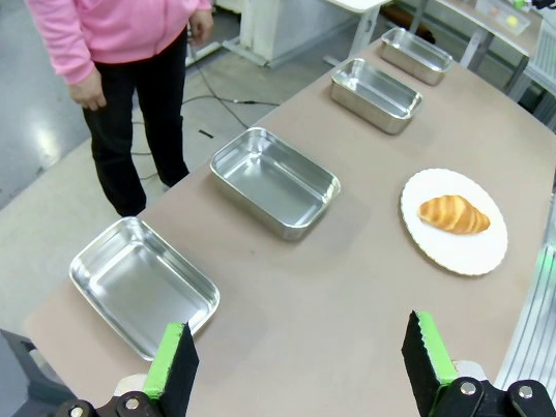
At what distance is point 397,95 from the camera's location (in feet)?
2.577

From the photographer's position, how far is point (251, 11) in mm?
2055

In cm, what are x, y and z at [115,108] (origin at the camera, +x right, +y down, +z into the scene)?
(-46.5, -29.4, 98.8)

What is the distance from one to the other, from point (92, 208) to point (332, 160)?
4.364 feet

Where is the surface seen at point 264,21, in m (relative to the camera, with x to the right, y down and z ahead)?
(-0.075, -1.112, 2.040)

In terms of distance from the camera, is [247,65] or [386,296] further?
[247,65]

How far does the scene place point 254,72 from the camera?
2.253 m

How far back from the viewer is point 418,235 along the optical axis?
1.944 feet

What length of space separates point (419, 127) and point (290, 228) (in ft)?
1.427

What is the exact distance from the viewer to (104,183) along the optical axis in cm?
130.0

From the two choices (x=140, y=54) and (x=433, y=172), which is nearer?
(x=433, y=172)

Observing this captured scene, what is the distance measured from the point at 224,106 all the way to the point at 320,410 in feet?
6.103

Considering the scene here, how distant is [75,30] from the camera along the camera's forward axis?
65.2 centimetres

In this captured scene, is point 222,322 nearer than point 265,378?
No

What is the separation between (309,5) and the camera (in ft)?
6.946

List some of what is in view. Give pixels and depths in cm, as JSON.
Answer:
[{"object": "table", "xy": [334, 316], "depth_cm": 50.9}]

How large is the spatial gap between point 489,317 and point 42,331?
2.239 ft

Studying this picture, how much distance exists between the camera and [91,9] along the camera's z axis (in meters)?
0.662
